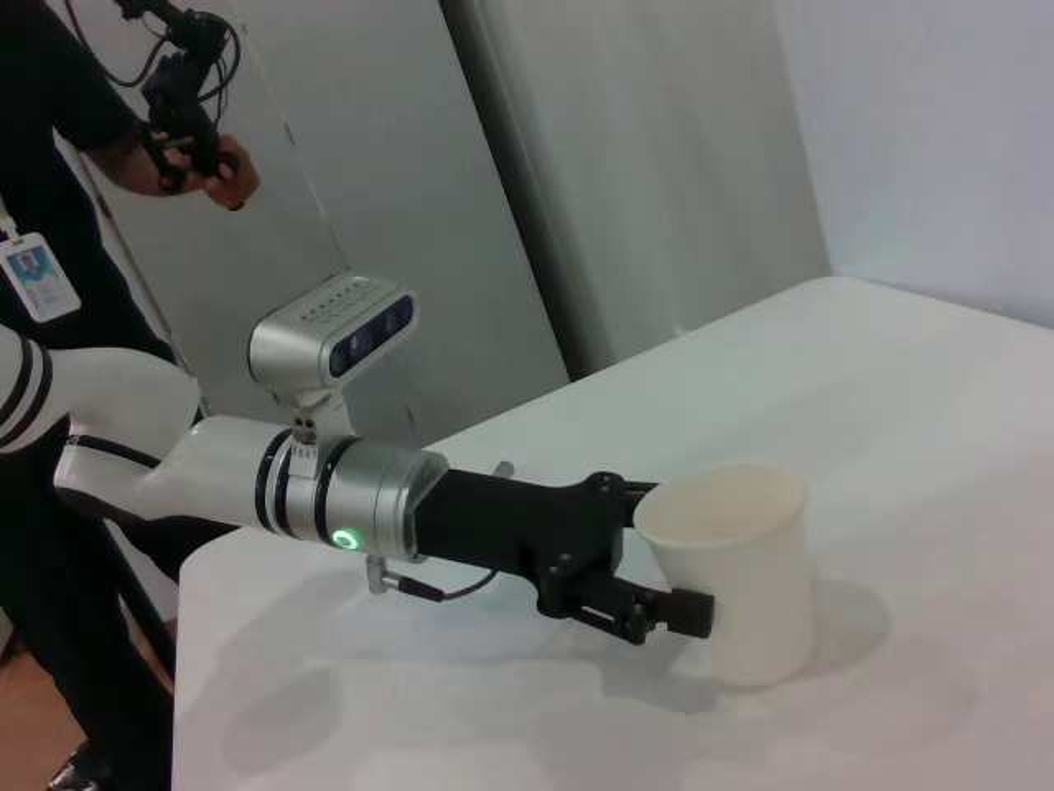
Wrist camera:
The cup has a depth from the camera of 41.4 cm.
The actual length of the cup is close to 9.8 cm.
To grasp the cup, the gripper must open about 6.4 cm.
